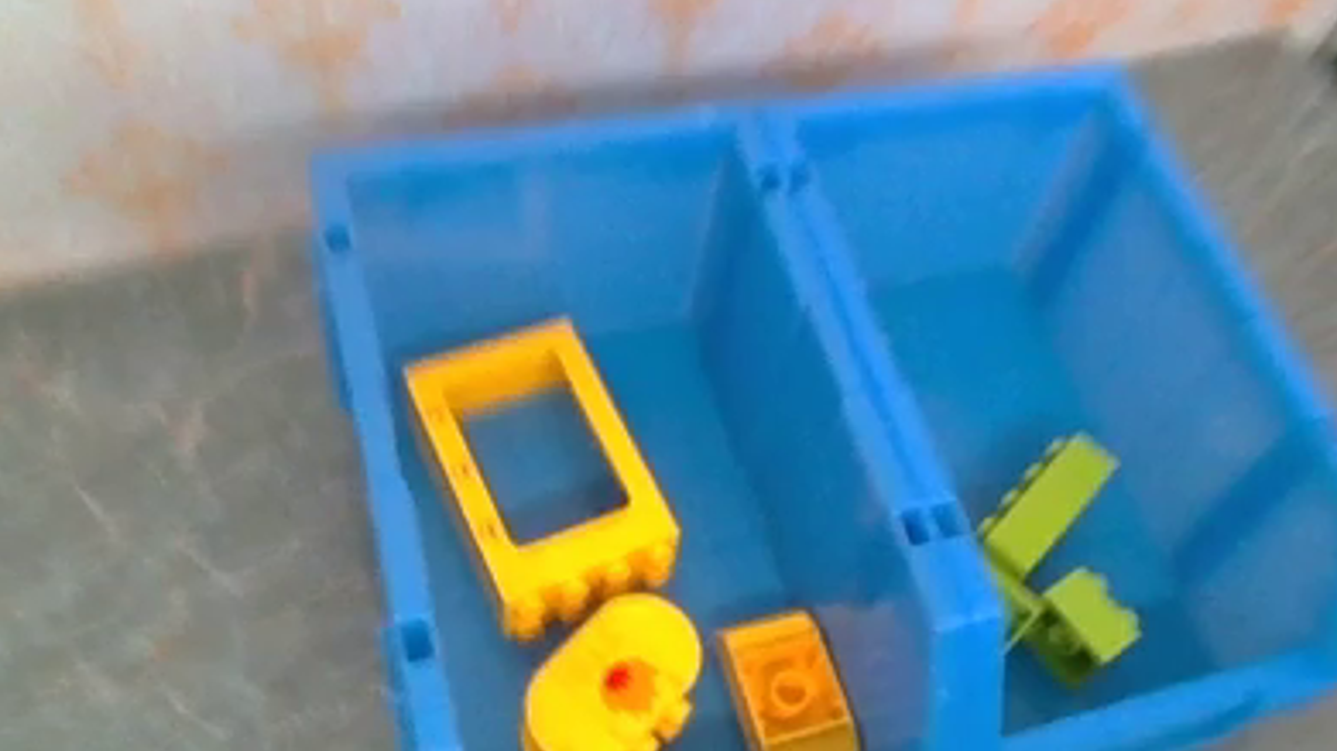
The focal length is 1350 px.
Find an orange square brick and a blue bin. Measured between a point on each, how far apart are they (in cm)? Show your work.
Orange square brick: at (786, 694), depth ≈ 45.8 cm
Blue bin: at (848, 303), depth ≈ 43.6 cm
Gap in the image plane ≈ 13.3 cm
Depth gap = 45.8 − 43.6 = 2.2 cm
Straight-line distance = √(gap in the image plane² + depth gap²) = √(13.3² + 2.2²) = 13.5 cm
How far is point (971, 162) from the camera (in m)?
0.53
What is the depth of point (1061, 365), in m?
0.57
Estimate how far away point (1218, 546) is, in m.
0.50
